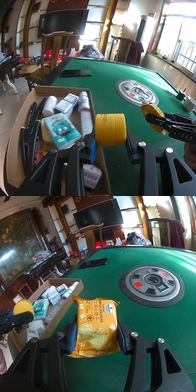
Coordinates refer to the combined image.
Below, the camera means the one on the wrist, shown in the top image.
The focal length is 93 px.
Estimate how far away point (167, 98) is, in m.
0.466
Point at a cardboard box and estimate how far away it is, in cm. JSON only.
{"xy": [76, 123], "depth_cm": 22.5}
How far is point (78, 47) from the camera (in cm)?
184.8
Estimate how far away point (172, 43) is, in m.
1.288
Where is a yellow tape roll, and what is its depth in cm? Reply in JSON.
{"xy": [110, 129], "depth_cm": 9.0}
